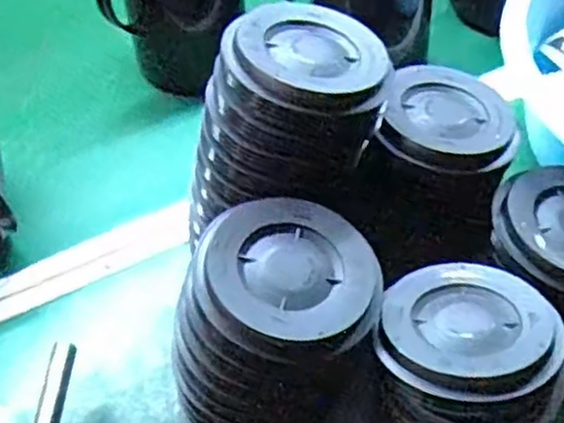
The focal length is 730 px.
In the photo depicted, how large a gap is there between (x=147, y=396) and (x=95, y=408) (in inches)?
1.64

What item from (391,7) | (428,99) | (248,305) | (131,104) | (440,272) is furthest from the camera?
(131,104)

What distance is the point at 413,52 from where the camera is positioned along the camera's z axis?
30.49 inches

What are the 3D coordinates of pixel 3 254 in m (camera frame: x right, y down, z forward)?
(-0.255, 0.039, 0.664)

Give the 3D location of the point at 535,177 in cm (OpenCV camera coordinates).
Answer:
(19.6, -2.7, 57.0)

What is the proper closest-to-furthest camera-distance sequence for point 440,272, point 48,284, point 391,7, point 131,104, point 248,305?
1. point 248,305
2. point 440,272
3. point 48,284
4. point 391,7
5. point 131,104

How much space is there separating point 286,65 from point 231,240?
0.13 metres

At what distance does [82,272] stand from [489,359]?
14.71 inches

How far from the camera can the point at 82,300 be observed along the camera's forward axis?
0.64 m

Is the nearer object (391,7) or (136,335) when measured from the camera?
(136,335)

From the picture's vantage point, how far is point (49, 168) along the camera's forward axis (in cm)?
73.8

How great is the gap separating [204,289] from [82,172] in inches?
13.70

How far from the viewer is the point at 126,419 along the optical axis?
0.58m

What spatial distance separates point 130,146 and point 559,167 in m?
0.44

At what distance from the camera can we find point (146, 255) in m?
0.67

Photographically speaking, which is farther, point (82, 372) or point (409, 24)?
point (409, 24)

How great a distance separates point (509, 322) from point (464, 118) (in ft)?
0.57

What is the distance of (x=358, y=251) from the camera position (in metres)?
0.49

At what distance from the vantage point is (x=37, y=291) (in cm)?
65.5

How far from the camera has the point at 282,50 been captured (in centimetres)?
51.3

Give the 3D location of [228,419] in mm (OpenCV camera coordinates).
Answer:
(-41, 158, 555)

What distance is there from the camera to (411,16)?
29.26 inches

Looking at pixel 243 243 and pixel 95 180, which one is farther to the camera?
pixel 95 180
